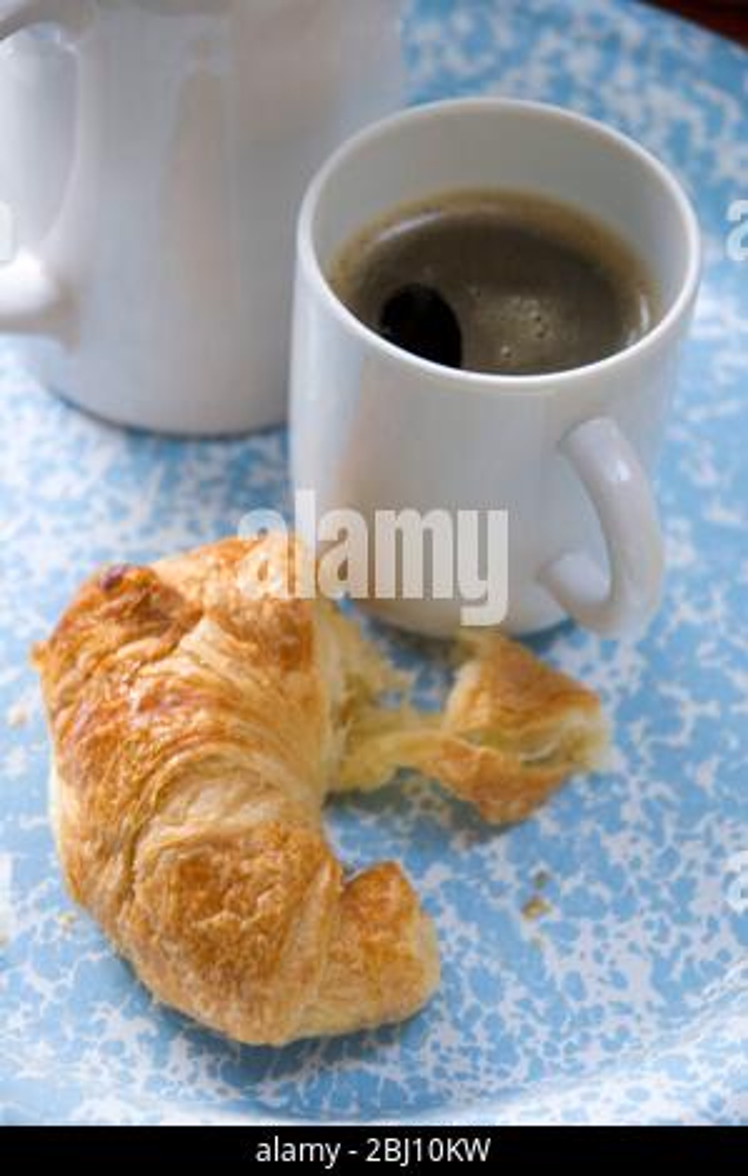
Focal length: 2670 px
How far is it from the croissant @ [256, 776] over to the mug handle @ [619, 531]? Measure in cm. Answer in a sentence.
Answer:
The straight-line distance between the croissant @ [256, 776] and the mug handle @ [619, 531] is 9.0cm.
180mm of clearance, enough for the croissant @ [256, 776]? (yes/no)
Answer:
yes
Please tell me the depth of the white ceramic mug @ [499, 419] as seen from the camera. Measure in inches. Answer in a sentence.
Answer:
The distance from the camera to the white ceramic mug @ [499, 419] is 21.5in.
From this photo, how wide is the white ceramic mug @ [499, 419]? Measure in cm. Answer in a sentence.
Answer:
Edge to edge, the white ceramic mug @ [499, 419] spans 8.4cm.
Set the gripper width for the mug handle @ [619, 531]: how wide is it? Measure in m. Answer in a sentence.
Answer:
The true width of the mug handle @ [619, 531] is 0.026m.
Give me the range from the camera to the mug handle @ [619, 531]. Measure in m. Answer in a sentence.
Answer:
Measured from the camera, the mug handle @ [619, 531] is 0.549m away.
